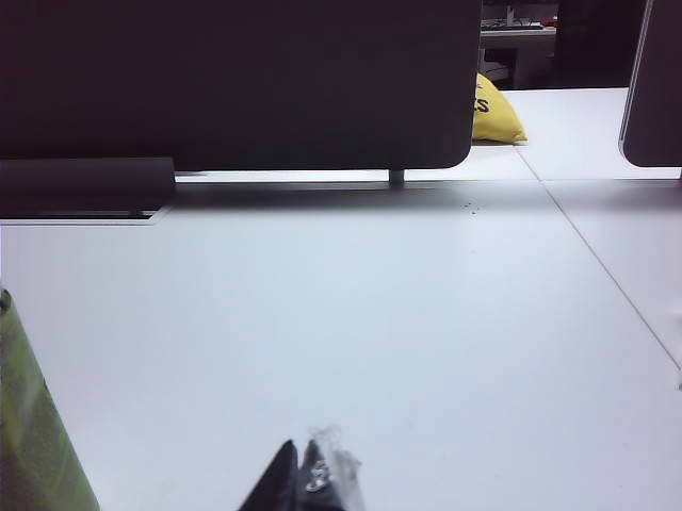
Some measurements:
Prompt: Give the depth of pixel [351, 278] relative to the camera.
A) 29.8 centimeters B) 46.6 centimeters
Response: B

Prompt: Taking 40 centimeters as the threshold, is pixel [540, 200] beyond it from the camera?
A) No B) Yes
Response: B

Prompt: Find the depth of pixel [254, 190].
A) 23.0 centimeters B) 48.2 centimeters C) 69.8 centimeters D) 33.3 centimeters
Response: C

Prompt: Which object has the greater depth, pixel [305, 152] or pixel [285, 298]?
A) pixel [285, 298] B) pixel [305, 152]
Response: B

